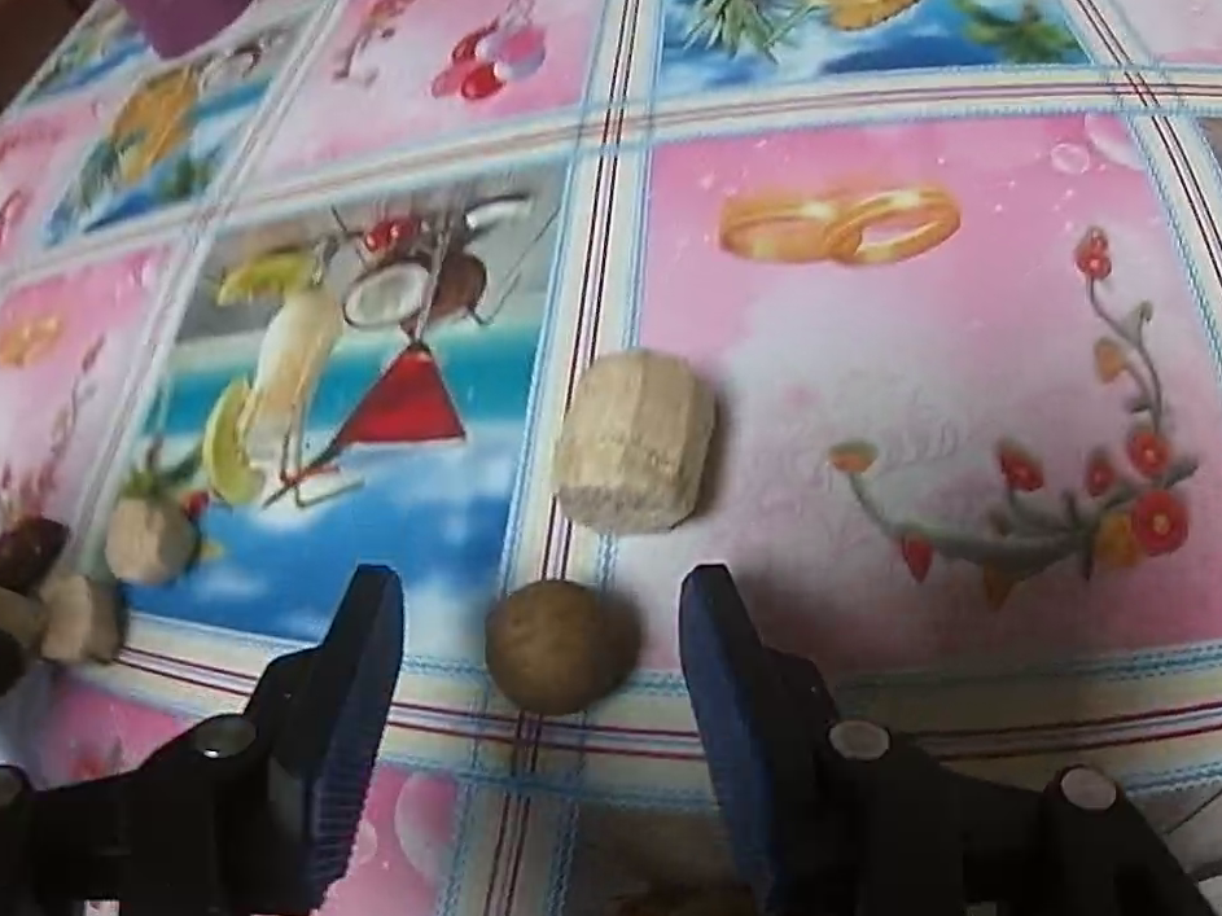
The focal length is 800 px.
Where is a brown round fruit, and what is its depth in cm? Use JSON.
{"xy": [556, 645], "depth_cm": 12.5}
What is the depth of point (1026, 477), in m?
0.122
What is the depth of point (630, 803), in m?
0.118
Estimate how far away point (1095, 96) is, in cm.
15.6
